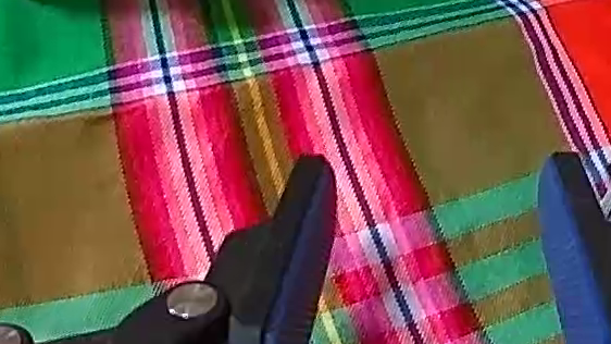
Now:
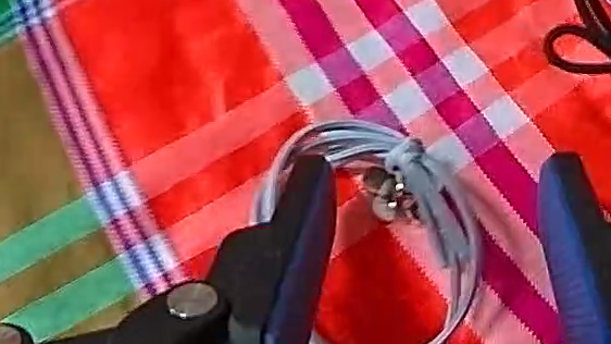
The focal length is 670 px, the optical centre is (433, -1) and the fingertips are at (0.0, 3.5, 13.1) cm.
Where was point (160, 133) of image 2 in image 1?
out of view
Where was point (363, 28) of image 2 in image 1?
out of view
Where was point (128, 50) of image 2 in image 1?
[606, 54]
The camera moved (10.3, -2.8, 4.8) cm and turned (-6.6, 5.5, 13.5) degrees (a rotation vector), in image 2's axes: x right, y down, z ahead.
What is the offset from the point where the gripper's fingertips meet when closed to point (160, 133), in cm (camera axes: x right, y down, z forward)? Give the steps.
In image 1: out of view, so can't triangulate
Depth ≈ 13.8 cm
Right of the camera ≈ -6.1 cm
Down from the camera ≈ 3.0 cm
Offset = (right, down, depth) - fingertips = (-6.1, 3.0, 13.8) - (0.0, 3.5, 13.1) = (-6.1, -0.5, 0.7) cm
Would the fingertips close on that exact spot? no
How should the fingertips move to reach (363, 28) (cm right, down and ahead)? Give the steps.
In image 1: out of view, so can't triangulate
Depth ≈ 16.2 cm
Right of the camera = (x - centre x) × depth / focal length = (363 - 433) × 16.2 / 670 = -1.7 cm
Down from the camera = (y - centre y) × depth / focal length = (28 - (-1)) × 16.2 / 670 = 0.7 cm
Offset = (right, down, depth) - fingertips = (-1.7, 0.7, 16.2) - (0.0, 3.5, 13.1) = (-1.7, -2.8, 3.1) cm
Would the fingertips close on that exact spot? no
